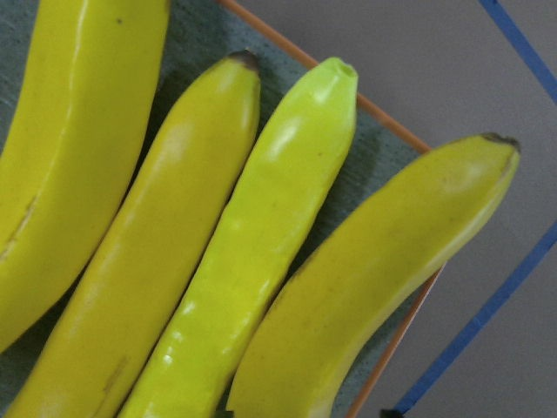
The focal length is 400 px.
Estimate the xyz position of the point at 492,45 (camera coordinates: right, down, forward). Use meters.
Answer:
(0.127, -0.098, 0.240)

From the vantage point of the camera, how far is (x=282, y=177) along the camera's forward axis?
14.9 cm

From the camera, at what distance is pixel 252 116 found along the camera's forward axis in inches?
5.96

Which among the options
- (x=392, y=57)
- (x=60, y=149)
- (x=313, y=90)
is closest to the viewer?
(x=60, y=149)

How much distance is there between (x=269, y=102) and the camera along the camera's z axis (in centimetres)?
16.4

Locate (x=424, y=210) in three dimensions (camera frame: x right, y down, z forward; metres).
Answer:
(0.049, 0.000, 0.135)

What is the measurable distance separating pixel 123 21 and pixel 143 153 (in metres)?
0.05

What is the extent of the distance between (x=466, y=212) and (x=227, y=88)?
0.305 ft

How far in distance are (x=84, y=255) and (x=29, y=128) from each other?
4.6cm

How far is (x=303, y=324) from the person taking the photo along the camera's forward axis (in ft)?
0.47

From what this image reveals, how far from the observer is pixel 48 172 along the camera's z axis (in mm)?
128

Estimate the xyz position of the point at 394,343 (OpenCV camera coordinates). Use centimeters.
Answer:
(5.3, 6.1, 18.4)

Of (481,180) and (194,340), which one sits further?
(194,340)

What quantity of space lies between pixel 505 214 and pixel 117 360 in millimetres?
232

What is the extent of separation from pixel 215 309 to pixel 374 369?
0.264 feet

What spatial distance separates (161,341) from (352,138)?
0.354ft

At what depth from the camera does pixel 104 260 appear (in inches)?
5.64

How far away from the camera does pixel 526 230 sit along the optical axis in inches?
10.09

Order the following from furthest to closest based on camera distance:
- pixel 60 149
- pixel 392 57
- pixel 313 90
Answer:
1. pixel 392 57
2. pixel 313 90
3. pixel 60 149

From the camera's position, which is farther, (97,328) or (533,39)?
(533,39)

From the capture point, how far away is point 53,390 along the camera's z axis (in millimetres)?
143

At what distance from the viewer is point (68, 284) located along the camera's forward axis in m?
0.14

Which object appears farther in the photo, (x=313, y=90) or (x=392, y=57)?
(x=392, y=57)
